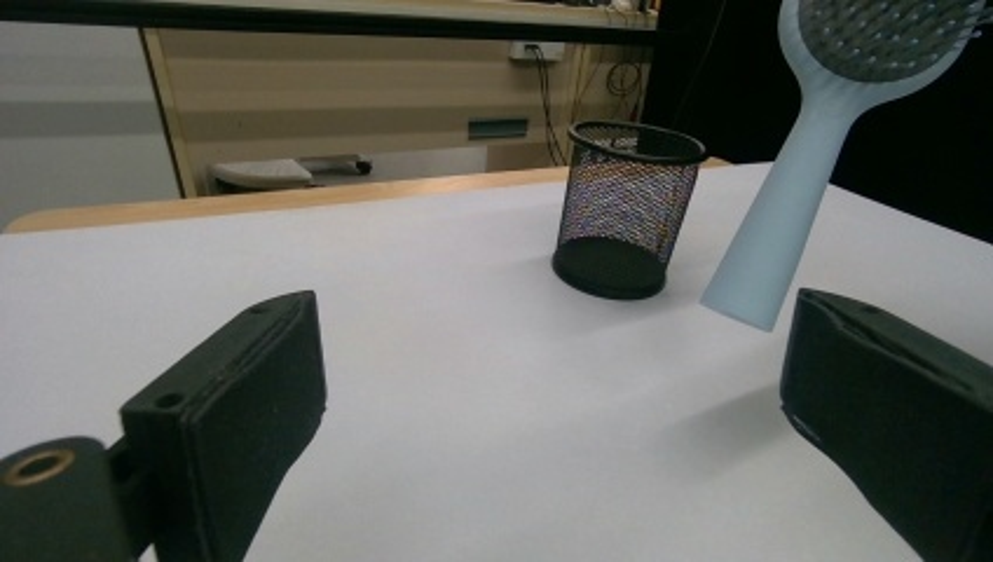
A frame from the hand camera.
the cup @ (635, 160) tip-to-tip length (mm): 126
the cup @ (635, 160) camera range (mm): 295
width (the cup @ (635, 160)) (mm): 75
